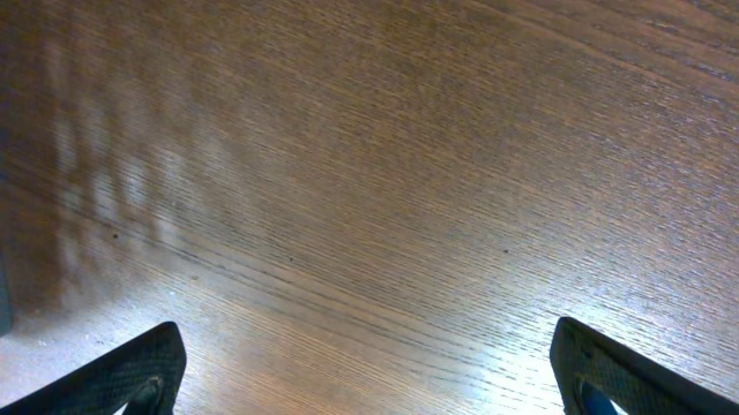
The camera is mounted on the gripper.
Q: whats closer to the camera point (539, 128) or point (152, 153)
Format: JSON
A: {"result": "point (539, 128)"}
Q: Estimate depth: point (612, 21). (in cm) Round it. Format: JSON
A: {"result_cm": 13}
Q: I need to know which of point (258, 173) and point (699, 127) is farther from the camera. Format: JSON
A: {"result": "point (258, 173)"}
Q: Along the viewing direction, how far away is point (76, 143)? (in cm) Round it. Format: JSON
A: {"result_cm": 20}
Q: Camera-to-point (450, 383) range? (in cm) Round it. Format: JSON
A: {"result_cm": 20}
